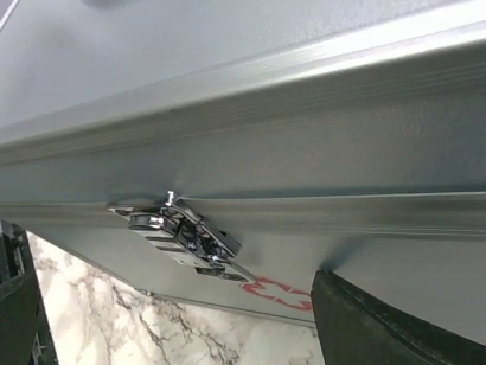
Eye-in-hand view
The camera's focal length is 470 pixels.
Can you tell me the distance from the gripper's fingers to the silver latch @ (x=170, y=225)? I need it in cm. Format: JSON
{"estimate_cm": 2.6}
